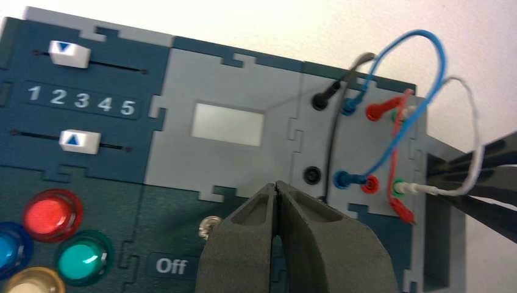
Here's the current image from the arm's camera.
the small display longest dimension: 0.049 m
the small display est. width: 0.024 m
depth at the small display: 0.184 m
